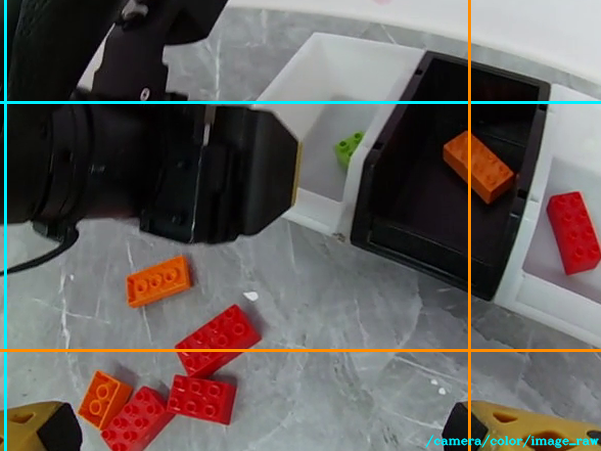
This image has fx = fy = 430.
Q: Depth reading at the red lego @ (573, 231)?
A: About 26.2 cm
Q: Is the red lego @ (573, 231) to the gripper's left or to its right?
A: Right
